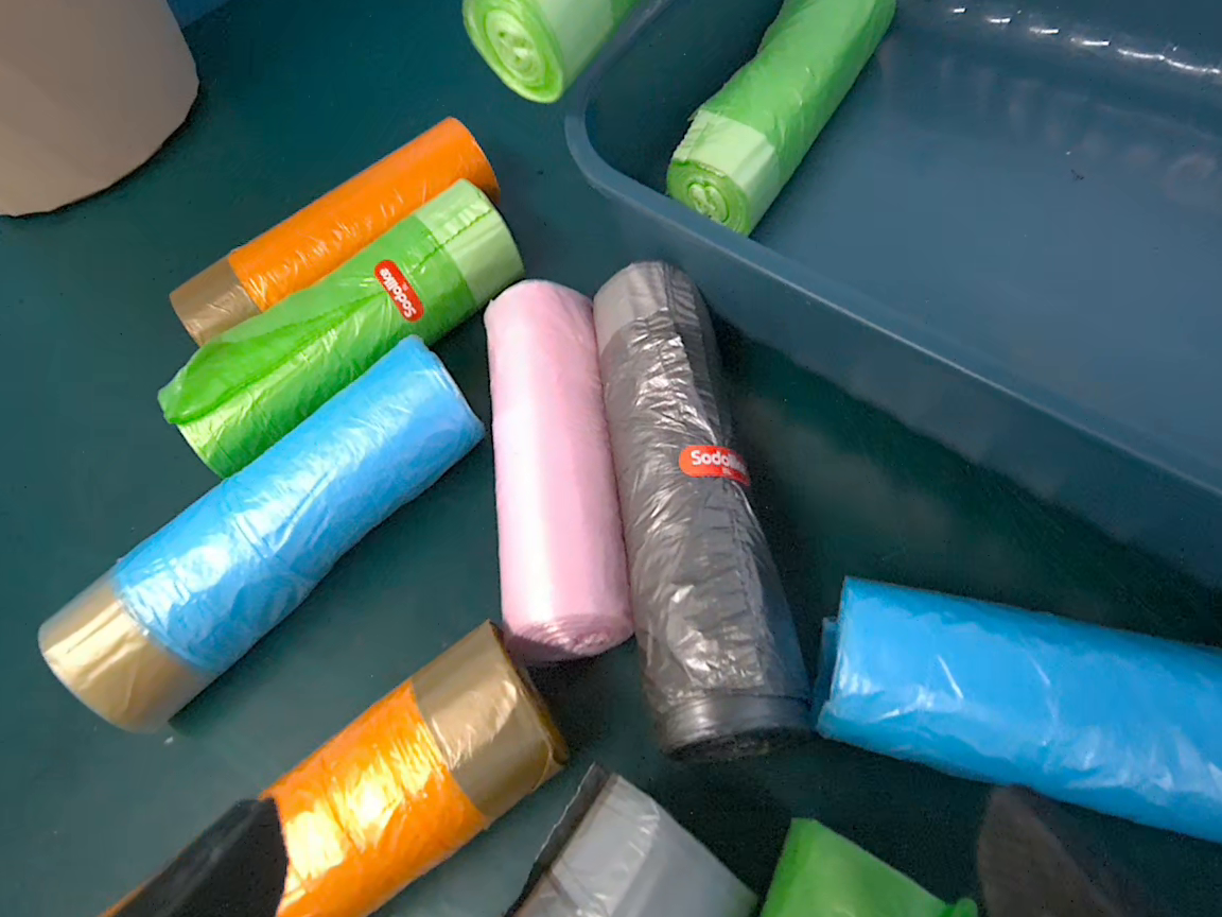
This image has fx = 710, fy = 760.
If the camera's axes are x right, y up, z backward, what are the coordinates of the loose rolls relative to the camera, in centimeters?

(-10.7, -2.1, -24.8)

